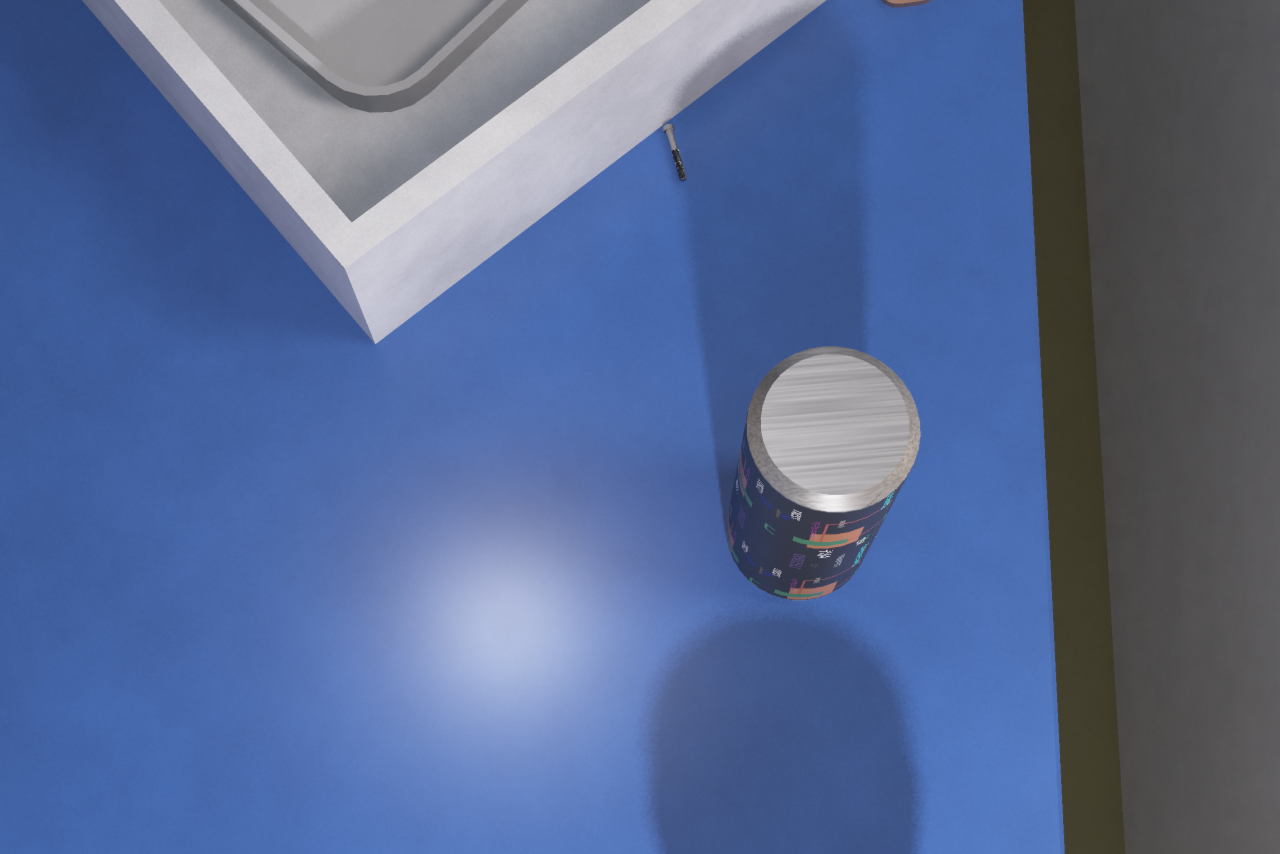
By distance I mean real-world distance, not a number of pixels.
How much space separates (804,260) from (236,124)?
0.732ft

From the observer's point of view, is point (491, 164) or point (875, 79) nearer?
point (491, 164)

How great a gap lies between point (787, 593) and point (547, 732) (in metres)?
0.100

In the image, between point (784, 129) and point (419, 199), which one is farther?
point (784, 129)

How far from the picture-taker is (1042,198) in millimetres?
1576

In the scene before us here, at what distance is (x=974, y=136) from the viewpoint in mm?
710

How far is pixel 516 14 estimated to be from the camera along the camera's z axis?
2.371 ft

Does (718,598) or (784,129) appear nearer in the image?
(718,598)

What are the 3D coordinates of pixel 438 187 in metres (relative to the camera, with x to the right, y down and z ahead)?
(-0.071, -0.085, 0.620)

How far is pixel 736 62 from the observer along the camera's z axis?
713 millimetres

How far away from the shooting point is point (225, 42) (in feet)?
2.357

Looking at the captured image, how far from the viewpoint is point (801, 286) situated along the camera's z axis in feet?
2.262

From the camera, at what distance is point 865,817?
0.627 metres

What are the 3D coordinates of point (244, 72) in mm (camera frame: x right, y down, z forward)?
(-161, -144, 714)

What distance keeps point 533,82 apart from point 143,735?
297 mm

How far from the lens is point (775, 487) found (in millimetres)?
529

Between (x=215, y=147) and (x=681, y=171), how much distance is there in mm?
183
